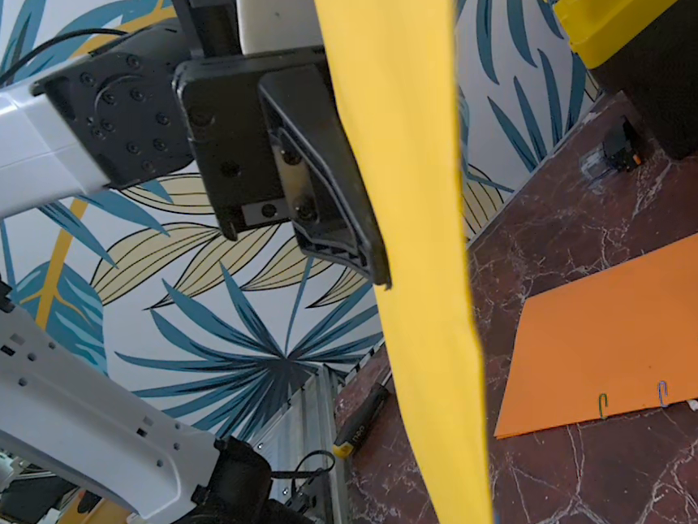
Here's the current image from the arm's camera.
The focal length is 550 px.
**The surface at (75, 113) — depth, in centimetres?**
31.1 centimetres

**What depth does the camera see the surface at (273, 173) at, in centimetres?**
22.9 centimetres

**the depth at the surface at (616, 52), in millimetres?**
423 millimetres

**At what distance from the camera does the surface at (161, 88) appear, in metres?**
0.291 metres

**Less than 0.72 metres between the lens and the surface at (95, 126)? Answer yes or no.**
Yes

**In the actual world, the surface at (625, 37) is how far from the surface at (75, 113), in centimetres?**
38.3 centimetres

